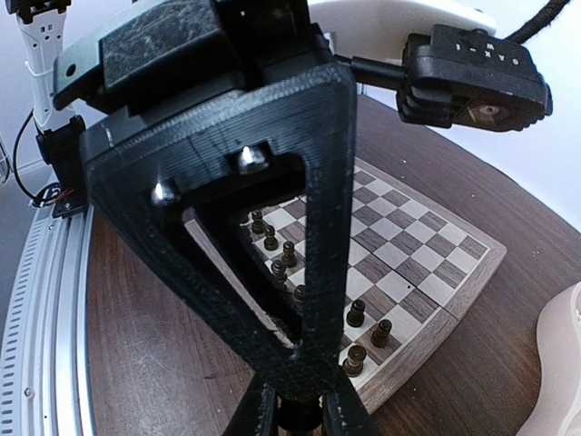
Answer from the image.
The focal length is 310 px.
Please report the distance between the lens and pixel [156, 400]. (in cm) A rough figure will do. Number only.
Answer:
22
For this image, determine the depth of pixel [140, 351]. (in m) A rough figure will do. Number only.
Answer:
0.25
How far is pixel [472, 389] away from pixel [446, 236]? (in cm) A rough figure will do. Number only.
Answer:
18
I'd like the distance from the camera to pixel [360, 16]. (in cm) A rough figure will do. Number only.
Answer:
8
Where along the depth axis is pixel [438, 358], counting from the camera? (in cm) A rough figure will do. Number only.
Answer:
24
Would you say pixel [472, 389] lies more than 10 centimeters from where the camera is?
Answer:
yep
